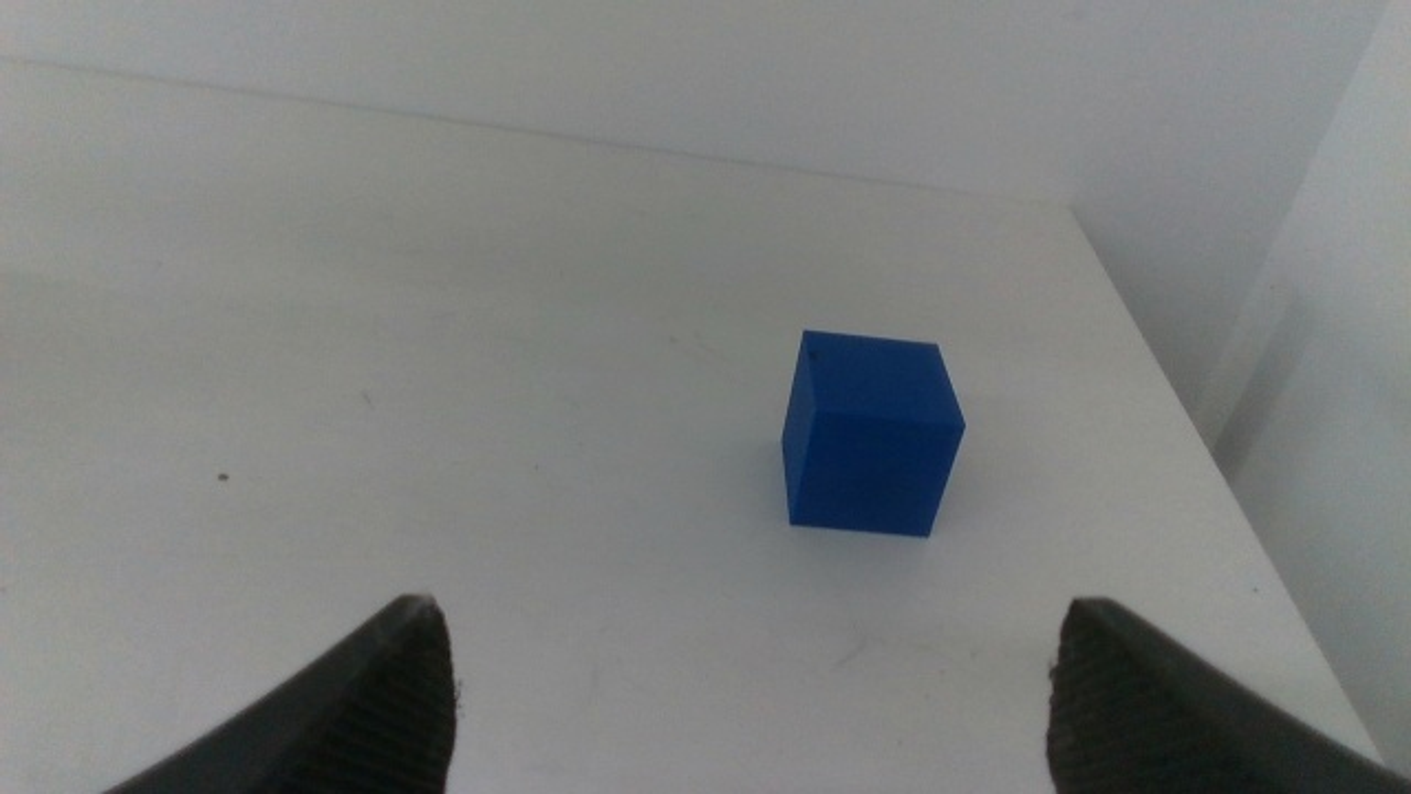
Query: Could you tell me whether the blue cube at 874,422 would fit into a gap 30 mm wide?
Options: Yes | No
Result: No
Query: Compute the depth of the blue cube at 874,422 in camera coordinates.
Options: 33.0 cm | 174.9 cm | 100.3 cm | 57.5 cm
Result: 33.0 cm
